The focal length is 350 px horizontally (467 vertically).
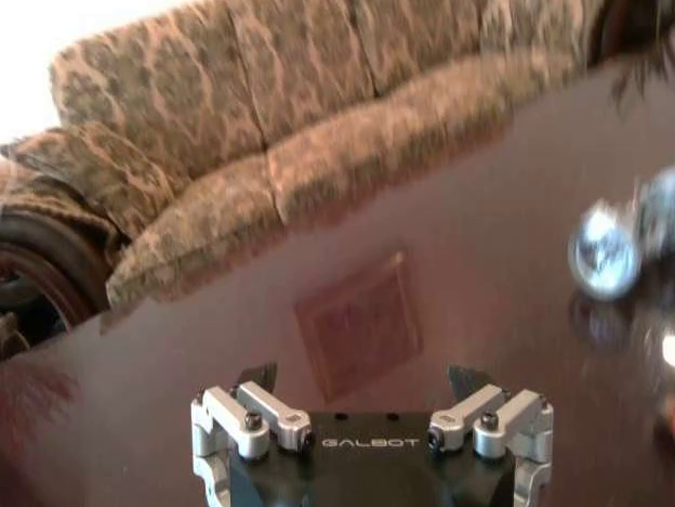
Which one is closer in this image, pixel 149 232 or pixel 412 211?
pixel 412 211

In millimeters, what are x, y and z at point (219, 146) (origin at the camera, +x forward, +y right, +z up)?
(1480, -495, 335)

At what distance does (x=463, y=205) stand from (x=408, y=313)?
0.637 ft

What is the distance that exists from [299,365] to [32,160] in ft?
3.69

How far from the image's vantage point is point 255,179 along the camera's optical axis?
1162 millimetres

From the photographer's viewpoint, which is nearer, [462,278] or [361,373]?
[361,373]

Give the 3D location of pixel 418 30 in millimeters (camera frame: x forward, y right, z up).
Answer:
(1533, 352, 728)

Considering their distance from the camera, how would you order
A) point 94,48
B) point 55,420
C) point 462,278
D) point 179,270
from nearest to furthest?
1. point 462,278
2. point 55,420
3. point 179,270
4. point 94,48

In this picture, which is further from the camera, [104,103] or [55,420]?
[104,103]

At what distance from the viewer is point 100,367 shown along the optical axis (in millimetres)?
494

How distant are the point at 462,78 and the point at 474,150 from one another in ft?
2.44

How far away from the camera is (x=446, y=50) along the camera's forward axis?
156.2 cm

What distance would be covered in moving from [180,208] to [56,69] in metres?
0.77

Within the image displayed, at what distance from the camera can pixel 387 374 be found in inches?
12.08

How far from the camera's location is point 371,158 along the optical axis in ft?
3.29

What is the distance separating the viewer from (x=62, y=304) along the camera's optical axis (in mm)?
1007

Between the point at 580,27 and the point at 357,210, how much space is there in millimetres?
1063

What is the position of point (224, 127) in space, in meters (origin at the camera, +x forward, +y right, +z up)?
(1.480, -0.473, 0.397)

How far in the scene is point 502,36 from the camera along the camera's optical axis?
1483 mm

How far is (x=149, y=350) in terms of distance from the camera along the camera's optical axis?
483mm

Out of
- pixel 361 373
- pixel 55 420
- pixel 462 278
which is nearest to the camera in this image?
pixel 361 373

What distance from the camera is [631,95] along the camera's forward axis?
1.890 feet

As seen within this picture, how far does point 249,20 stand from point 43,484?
144.5 centimetres
